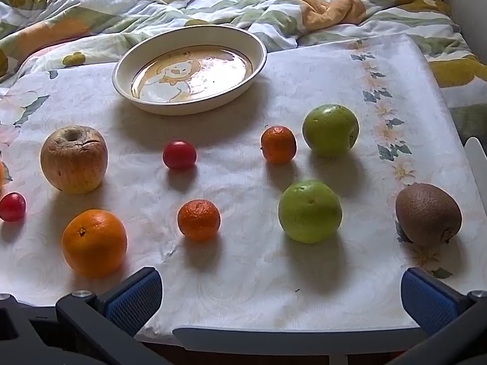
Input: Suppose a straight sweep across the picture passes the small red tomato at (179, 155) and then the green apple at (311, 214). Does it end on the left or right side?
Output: right
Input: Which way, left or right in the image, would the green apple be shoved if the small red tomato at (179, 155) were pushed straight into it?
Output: right
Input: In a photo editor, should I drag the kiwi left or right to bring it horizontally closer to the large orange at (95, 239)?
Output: left
